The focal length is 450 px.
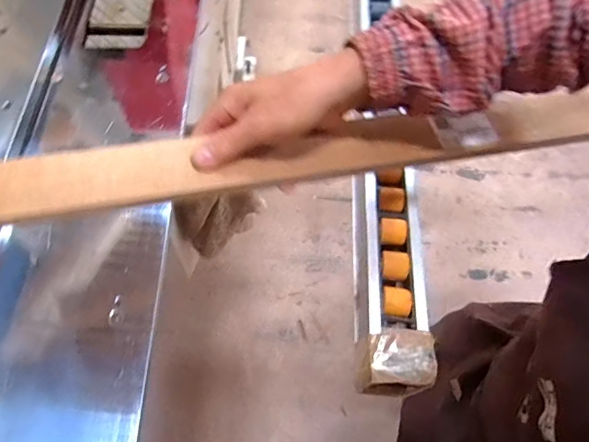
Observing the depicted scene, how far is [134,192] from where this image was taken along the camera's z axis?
1.093 feet

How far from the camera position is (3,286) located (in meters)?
0.419

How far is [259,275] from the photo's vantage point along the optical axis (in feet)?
4.425

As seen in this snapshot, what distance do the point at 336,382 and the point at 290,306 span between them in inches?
9.57

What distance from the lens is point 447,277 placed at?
1372 millimetres

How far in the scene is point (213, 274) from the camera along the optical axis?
1321mm

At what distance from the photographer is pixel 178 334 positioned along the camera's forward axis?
4.085ft

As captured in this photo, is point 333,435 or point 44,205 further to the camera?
point 333,435

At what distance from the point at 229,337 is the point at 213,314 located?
8.0cm

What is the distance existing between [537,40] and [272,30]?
1.443 metres

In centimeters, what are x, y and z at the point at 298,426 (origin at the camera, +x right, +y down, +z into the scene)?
(0.9, 54.5, 119.4)

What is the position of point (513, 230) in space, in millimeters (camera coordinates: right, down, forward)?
(677, 31, 1456)

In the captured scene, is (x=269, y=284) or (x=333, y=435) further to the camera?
(x=269, y=284)

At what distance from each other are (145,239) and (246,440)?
0.903 m

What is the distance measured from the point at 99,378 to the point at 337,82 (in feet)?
1.044

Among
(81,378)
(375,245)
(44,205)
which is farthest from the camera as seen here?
(375,245)

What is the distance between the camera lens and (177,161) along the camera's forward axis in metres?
0.353

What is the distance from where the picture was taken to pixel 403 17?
0.332 meters

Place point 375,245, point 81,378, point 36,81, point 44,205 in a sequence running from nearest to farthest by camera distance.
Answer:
point 44,205 < point 81,378 < point 375,245 < point 36,81

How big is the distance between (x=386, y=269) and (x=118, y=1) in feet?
1.642

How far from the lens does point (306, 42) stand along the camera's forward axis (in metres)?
1.696

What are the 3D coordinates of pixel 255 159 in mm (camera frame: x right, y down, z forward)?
(-32, -50, 365)
